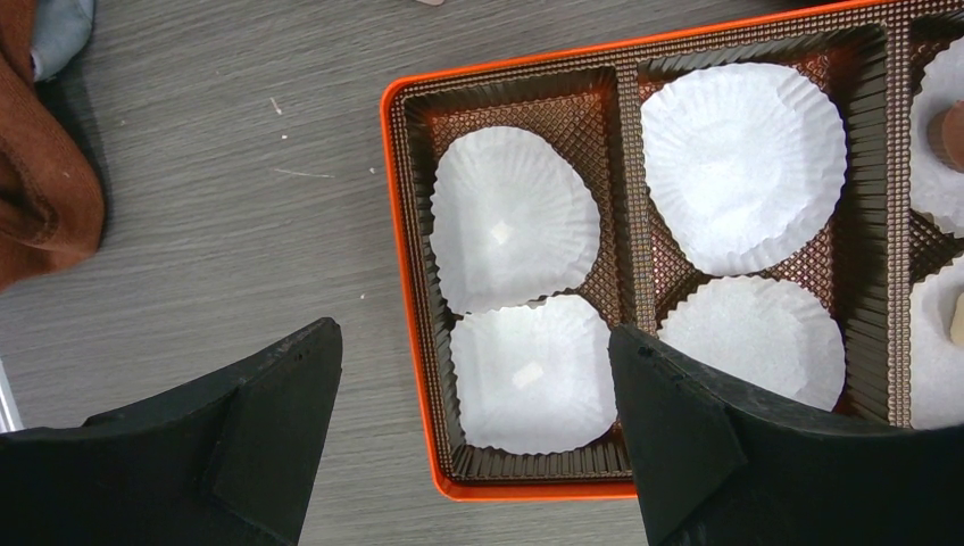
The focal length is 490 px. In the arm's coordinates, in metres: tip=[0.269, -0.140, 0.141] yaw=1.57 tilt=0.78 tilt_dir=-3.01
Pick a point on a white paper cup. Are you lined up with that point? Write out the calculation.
White paper cup: at (530, 357)
Going straight down, the gripper lands at: (505, 287)
Gap right in the picture: about 0.013 m
Gap up in the picture: about -0.040 m
Picture right, in the arm's axes = (cos(yaw), sin(yaw)) = (cos(1.57), sin(1.57)) = (0.001, 1.000)
Picture up, in the arm's axes = (-sin(yaw), cos(yaw)) = (-1.000, 0.001)
Move = gap right * picture right + gap up * picture up = 0.013 * (0.001, 1.000) + (-0.040) * (-1.000, 0.001) = (0.040, 0.013) m
New position = tip + move = (0.269, -0.140) + (0.040, 0.013) = (0.309, -0.127) m
Length of the move = sqrt(0.040^2 + 0.013^2) = 0.042 m
Lined up (within 0.02 m)? 0.042 >= 0.02, so no
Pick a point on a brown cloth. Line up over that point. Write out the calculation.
Brown cloth: at (51, 198)
Going straight down, the gripper lands at: (505, 287)
Gap right in the picture: about -0.263 m
Gap up in the picture: about 0.048 m
Picture right, in the arm's axes = (cos(yaw), sin(yaw)) = (cos(1.57), sin(1.57)) = (0.001, 1.000)
Picture up, in the arm's axes = (-sin(yaw), cos(yaw)) = (-1.000, 0.001)
Move = gap right * picture right + gap up * picture up = -0.263 * (0.001, 1.000) + 0.048 * (-1.000, 0.001) = (-0.048, -0.263) m
New position = tip + move = (0.269, -0.140) + (-0.048, -0.263) = (0.221, -0.403) m
Length of the move = sqrt((-0.048)^2 + (-0.263)^2) = 0.267 m
Lined up before the move (within 0.02 m)? 0.267 >= 0.02, so no
